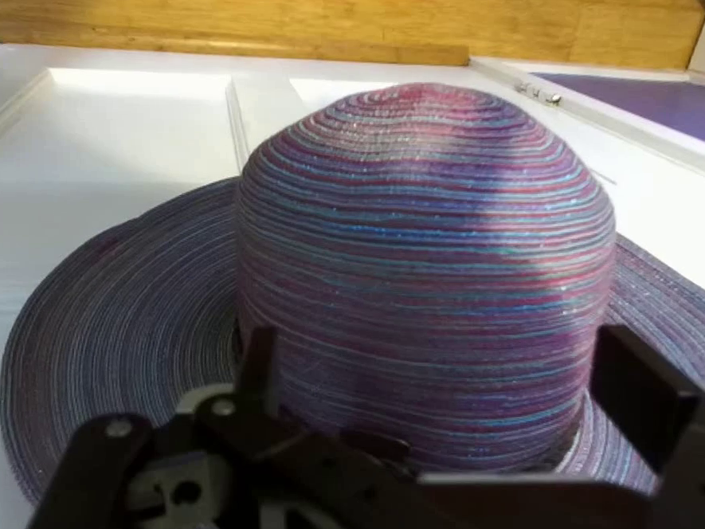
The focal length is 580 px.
Edge to edge, the striped crown at (426,225) spans fourteen centimetres.
The camera is separated from the striped crown at (426,225) by twenty centimetres.
